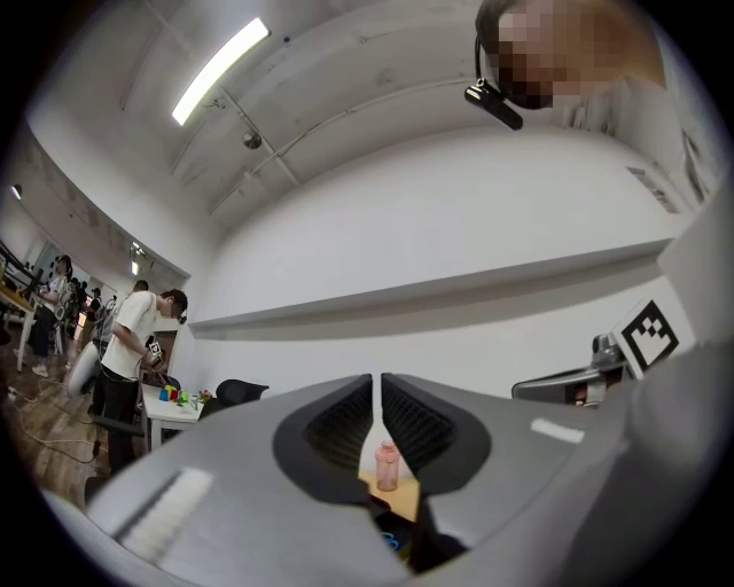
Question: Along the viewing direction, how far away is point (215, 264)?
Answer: Looks like 1.84 meters.

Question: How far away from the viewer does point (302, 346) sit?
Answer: Its depth is about 0.90 meters.

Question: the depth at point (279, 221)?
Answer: Looks like 1.43 meters.

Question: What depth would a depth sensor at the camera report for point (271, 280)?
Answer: Point (271, 280) sits about 1.03 meters away.

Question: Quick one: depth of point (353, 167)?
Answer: The depth is 1.37 meters.

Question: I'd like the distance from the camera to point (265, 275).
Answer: It's 1.09 meters away.

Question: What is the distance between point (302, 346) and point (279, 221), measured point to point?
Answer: Approximately 1.19 meters.

